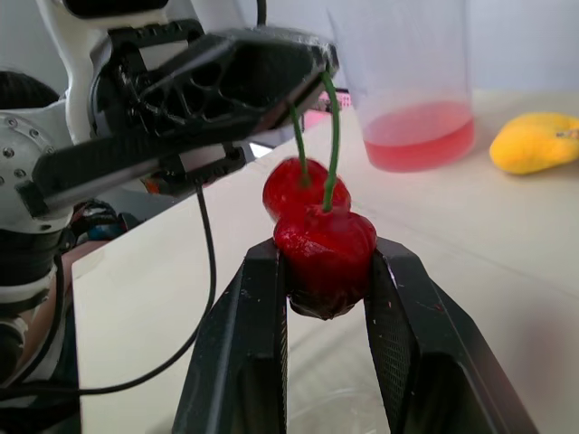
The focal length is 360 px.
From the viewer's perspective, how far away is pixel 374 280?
7.9 cm

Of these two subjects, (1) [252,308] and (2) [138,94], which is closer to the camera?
(1) [252,308]

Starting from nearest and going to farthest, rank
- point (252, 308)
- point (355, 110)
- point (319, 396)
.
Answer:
point (252, 308) → point (319, 396) → point (355, 110)

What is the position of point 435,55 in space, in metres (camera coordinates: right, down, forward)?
(0.175, -0.195, 0.425)

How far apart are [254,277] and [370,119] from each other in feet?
1.585

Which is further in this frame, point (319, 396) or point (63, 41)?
point (319, 396)

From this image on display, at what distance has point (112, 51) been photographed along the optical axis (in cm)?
11.8

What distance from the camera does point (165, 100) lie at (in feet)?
0.340

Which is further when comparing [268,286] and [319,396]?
[319,396]

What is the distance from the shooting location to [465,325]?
61mm

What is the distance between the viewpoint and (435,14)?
1.316ft

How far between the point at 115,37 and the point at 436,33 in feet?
1.322

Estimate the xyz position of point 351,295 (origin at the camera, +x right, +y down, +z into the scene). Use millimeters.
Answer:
(14, 18, 80)

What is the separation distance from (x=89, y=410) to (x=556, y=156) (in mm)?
531

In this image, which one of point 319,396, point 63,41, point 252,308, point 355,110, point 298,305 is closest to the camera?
point 252,308

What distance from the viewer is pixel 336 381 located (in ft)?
0.896

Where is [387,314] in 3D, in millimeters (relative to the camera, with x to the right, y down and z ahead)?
(19, 19, 70)

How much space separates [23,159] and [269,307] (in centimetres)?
17.7

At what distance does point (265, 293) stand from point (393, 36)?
44.2 centimetres

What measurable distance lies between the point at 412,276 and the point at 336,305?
1.9cm

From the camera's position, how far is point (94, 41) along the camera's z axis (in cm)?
12.0

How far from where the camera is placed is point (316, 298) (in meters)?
0.081

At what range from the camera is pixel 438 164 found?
0.489 metres
